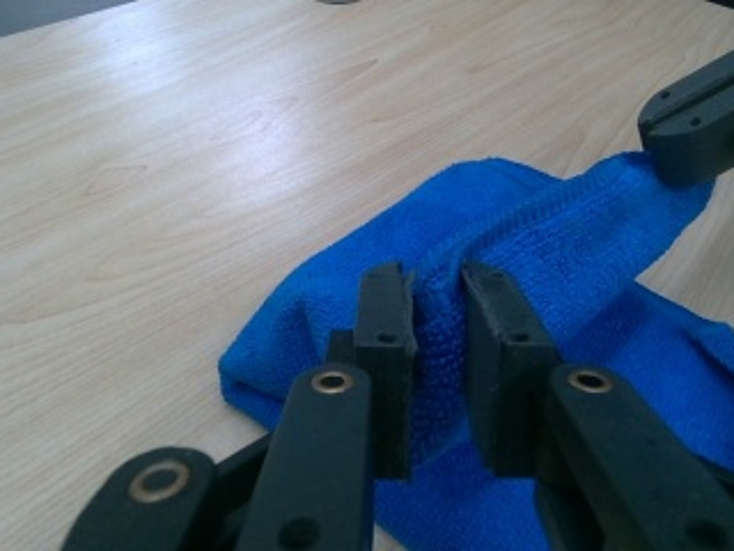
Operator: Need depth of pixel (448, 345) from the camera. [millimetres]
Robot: 90 millimetres
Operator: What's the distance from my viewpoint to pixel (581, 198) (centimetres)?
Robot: 12.7 centimetres
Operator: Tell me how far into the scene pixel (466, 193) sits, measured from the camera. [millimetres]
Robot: 209 millimetres
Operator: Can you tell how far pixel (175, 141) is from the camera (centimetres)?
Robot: 27.0 centimetres
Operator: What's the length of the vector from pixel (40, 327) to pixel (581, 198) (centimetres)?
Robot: 19.4 centimetres
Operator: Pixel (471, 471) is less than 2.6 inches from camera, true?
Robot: No
